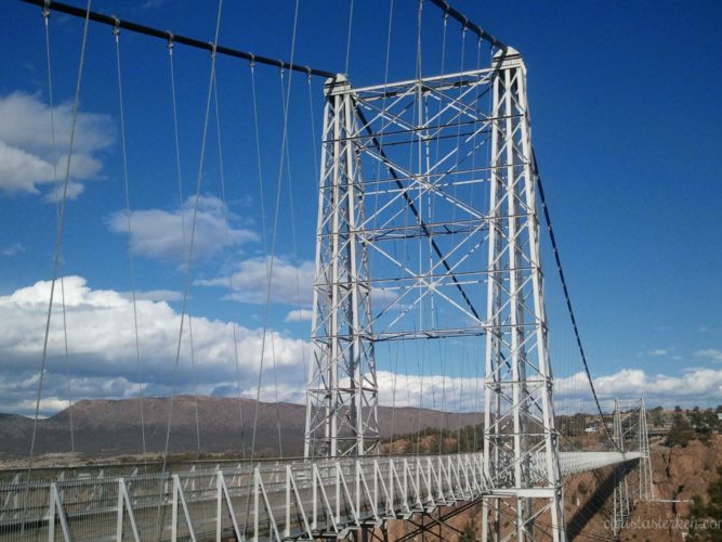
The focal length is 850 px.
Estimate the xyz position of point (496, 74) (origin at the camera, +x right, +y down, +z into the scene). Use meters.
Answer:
(3.14, -4.56, 19.73)

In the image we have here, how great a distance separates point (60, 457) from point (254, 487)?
1365 centimetres

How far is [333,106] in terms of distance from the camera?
2075 cm

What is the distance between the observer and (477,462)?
62.2ft

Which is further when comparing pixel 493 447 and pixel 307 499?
pixel 493 447

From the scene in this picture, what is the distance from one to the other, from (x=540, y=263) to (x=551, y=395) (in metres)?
2.92

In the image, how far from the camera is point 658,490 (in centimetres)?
6773

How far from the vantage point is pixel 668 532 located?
50.8 metres

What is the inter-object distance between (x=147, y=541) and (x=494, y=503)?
42.1 ft

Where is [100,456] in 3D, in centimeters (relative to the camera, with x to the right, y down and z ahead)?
(-822, 585, 2679)

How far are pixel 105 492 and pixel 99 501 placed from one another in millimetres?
235

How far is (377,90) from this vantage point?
2081 centimetres

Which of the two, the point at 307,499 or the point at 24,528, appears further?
the point at 307,499

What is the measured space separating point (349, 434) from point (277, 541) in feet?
33.2

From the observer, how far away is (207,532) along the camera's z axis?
9.06 meters

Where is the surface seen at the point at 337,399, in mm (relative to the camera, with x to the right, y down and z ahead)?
(-535, 2881, 19094)

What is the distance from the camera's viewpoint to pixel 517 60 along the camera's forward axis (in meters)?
19.5

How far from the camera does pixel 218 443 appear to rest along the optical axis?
203 ft

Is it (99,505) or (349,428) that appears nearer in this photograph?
(99,505)

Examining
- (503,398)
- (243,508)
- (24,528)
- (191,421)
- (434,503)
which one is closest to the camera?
(24,528)

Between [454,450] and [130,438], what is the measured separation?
64.3 ft

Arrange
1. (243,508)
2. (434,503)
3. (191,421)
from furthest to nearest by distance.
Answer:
(191,421) → (434,503) → (243,508)

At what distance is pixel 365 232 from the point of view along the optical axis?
19.7m
